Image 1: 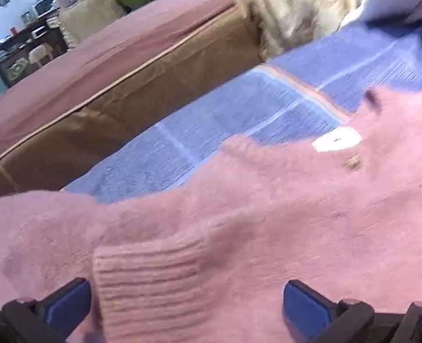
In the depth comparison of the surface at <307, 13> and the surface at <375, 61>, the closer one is the surface at <375, 61>.
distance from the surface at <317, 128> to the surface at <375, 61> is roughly 17.3 cm
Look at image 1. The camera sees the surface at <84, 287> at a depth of 11.7 cm.
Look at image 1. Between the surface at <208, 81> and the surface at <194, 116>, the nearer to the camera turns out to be the surface at <194, 116>.
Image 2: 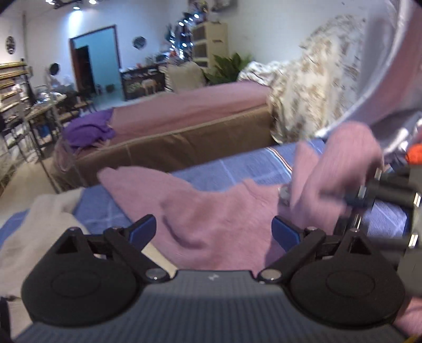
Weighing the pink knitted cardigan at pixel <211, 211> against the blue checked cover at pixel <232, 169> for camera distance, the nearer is the pink knitted cardigan.
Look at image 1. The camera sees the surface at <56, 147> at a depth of 71.5 cm.
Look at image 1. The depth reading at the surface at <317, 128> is 32.3 cm.
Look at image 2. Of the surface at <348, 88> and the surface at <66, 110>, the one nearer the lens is the surface at <348, 88>.
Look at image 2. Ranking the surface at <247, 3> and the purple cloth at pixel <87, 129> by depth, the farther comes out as the surface at <247, 3>.
